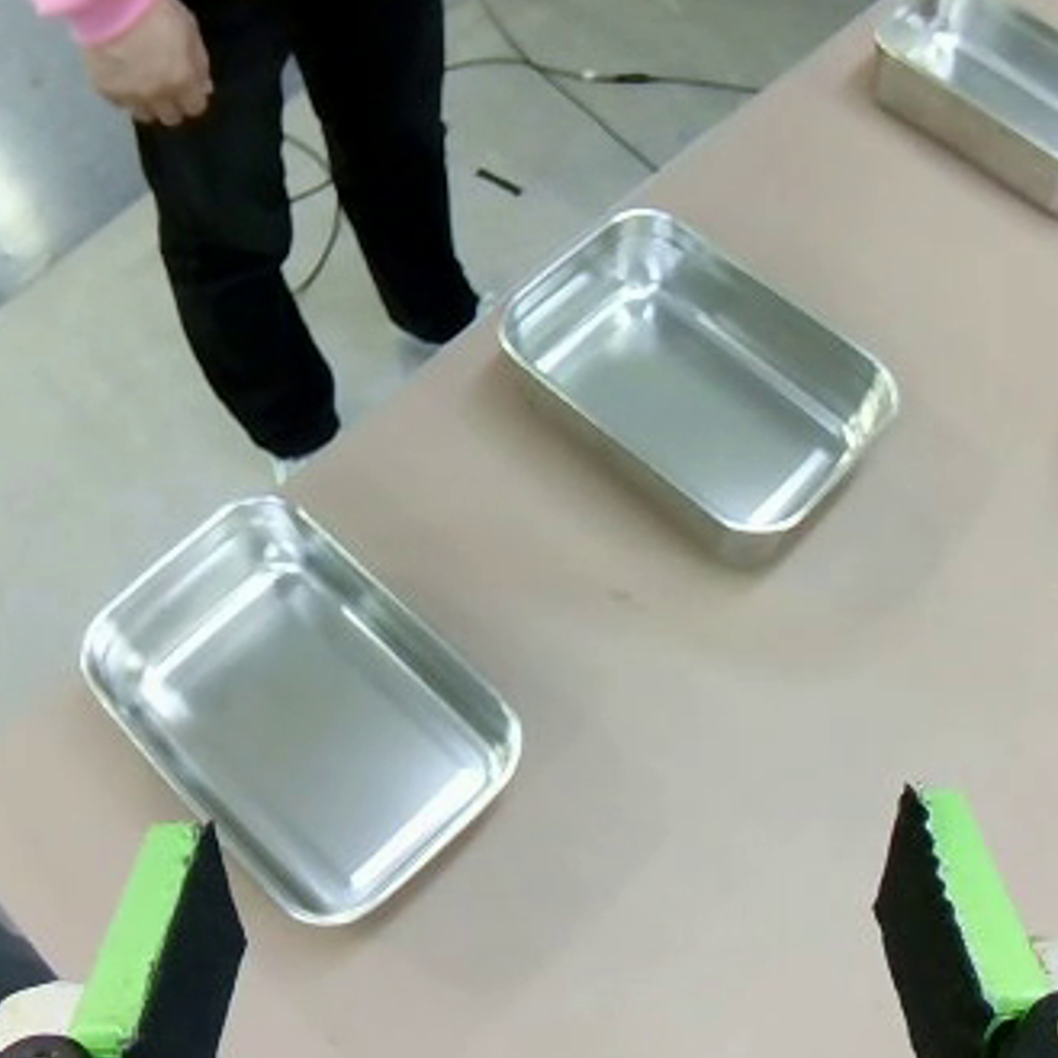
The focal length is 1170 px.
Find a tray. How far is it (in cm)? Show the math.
Position in the image: (310, 718)
Edge pixels: (191, 804), (404, 608)
Apparent span = √((404 − 191)² + (804 − 608)²) = 289 px
Actual span ≈ 13.0 cm
Distance from the camera = focal length × actual span / apparent span = 1170 × 13.0 / 289 = 52.6 cm
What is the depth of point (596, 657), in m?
0.55
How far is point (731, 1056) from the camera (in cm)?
46.4
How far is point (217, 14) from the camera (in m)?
0.95
